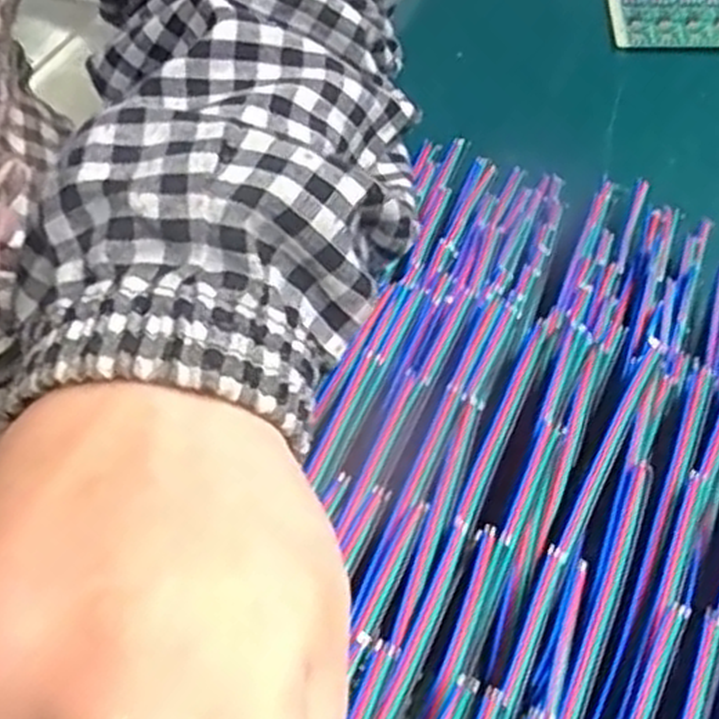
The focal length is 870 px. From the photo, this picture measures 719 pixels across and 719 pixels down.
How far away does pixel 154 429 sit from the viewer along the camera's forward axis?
7.03 inches

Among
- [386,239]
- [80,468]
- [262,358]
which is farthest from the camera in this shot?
[386,239]

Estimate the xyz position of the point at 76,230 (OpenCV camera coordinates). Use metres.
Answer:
(-0.066, -0.031, 0.215)

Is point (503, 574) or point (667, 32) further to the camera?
point (667, 32)

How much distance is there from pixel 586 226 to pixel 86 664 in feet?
0.642

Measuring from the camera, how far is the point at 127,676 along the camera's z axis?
13.9 cm

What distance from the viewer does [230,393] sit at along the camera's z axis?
0.193 metres

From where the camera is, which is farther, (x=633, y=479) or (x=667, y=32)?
(x=667, y=32)

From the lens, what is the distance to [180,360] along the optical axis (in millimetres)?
190

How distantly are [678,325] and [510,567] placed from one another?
96 mm

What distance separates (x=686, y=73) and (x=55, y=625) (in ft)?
0.961

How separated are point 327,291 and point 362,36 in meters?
0.104

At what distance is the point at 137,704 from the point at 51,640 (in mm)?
16

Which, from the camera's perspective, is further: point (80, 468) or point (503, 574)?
point (503, 574)

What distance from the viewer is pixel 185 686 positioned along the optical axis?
14.2 centimetres

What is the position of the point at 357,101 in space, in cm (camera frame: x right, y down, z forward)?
(0.0, -7.9, 26.1)

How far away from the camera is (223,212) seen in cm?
20.3

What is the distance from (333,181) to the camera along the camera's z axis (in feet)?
0.697

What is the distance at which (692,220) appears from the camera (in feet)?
0.946

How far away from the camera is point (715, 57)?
0.327 meters

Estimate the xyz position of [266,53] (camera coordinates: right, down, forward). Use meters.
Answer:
(-0.027, -0.090, 0.254)

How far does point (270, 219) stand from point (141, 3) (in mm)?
128

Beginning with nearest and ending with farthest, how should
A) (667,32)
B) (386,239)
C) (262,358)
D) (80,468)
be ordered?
(80,468), (262,358), (386,239), (667,32)
